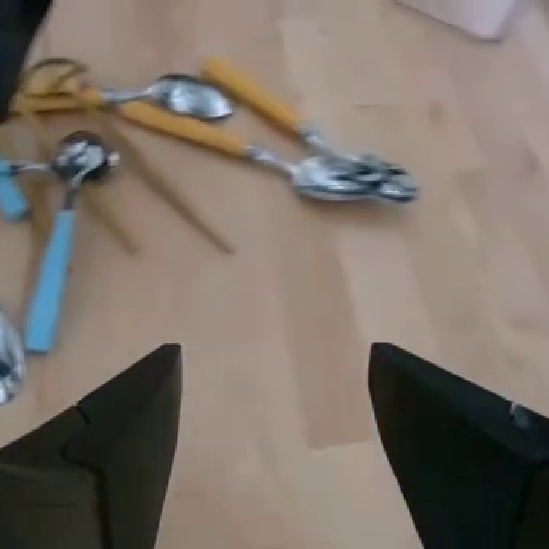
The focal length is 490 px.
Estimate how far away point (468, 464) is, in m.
0.07
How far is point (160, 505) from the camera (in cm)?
8.7
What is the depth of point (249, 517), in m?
0.25
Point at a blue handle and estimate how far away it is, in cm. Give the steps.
Position in the image: (49, 290)
Opposite edges: (38, 351), (61, 212)
Span in the image = √((61 - 38)² + (351 - 212)²) = 141 px
Actual span ≈ 8.5 cm
Distance from the camera = focal length · actual span / span in the image = 490 · 8.5 / 141 = 29.5 cm
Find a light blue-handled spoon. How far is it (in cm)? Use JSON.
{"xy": [87, 159], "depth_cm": 32.3}
